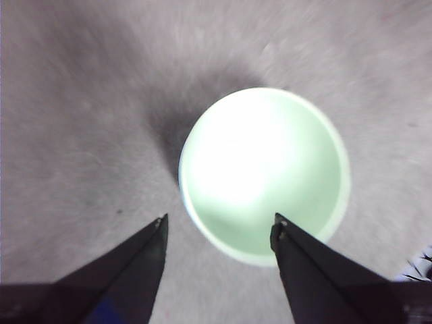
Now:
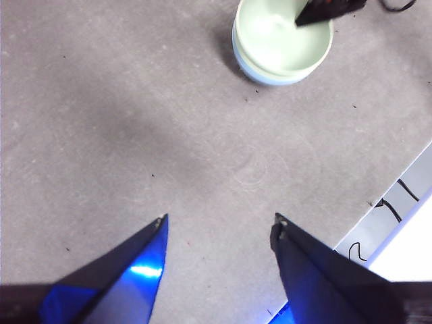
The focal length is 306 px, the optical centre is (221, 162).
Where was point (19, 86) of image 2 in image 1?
out of view
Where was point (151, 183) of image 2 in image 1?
[116, 225]
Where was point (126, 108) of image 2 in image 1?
[81, 97]
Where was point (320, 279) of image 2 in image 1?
on the gripper
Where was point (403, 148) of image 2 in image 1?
out of view
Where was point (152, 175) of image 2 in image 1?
[119, 211]
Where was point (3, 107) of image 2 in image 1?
out of view
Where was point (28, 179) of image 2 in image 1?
out of view
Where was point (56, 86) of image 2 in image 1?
out of view
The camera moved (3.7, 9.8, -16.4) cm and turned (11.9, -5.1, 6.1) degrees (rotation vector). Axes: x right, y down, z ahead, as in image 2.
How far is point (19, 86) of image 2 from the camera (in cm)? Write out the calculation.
Same point in image 1: out of view, so can't triangulate
Depth by eye ≈ 47.1 cm
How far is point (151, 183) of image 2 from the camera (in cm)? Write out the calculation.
Same point in image 1: (116, 225)
Lens distortion: small
Without the rotation = (116, 225) rotated by (-11.9, 5.1, -6.1) degrees = (150, 303)
Parallax in y = 303 - 183 = 120 px
Pixels from centre = 303 - 162 = 141 px
Depth = (focal length · move down - pixels from centre · move ahead) / parallax = (306 · 9.8 - 141 · (-16.4)) / 120 = (2998.8 - (-2312.4)) / 120 = 5311.2 / 120 = 44.3 cm
